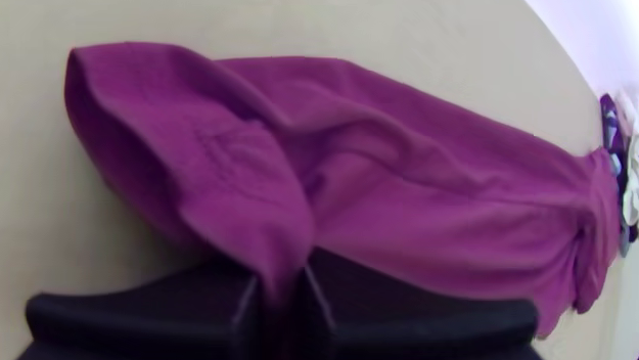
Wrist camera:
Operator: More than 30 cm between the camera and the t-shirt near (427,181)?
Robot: no
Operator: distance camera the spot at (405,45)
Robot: about 19.2 cm
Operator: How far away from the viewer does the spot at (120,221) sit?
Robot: about 10.3 cm
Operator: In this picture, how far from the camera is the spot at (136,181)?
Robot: about 9.5 cm
